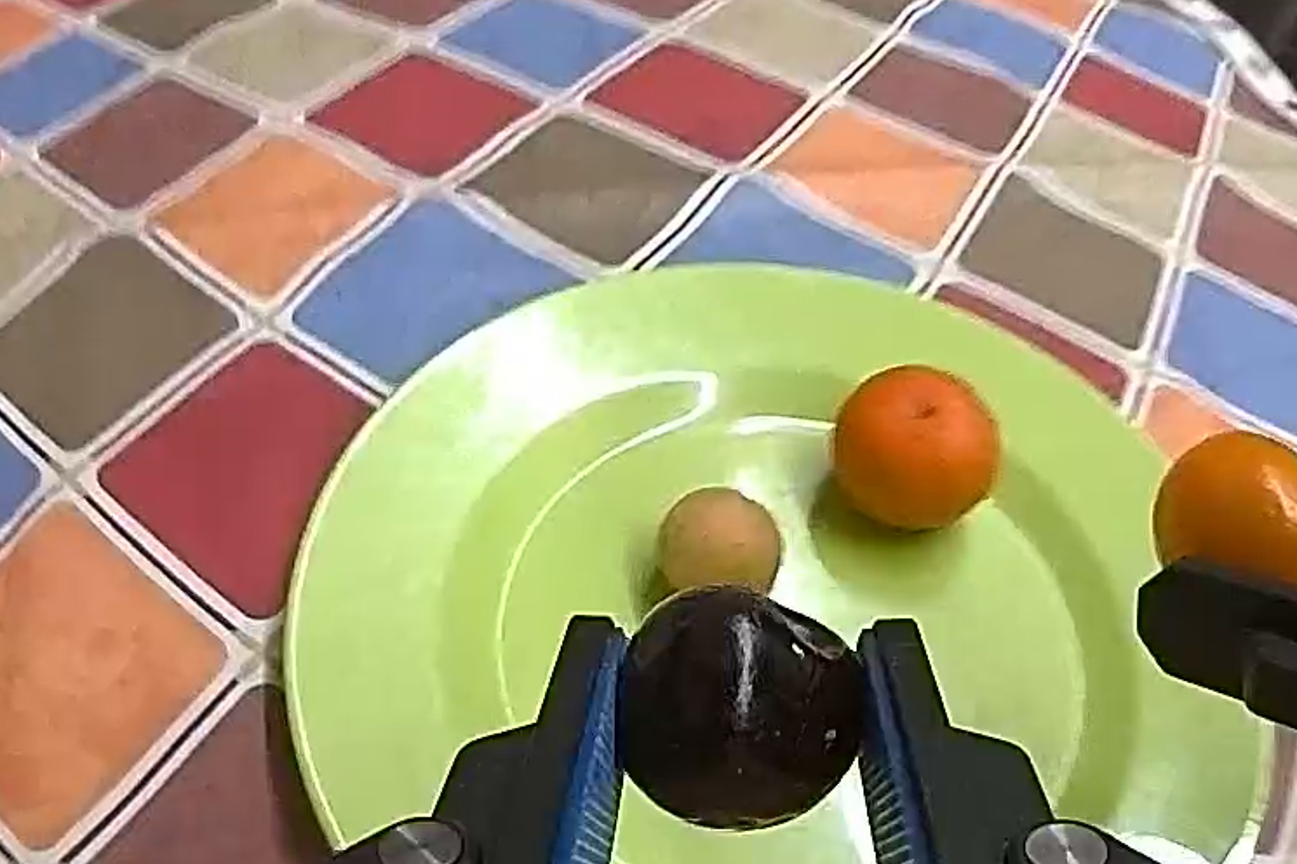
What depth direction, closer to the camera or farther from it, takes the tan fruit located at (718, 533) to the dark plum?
closer
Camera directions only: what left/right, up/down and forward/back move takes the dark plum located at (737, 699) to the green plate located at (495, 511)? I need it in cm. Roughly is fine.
left 6, then up 0, then forward 14
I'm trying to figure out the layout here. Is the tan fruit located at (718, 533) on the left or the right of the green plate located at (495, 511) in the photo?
right
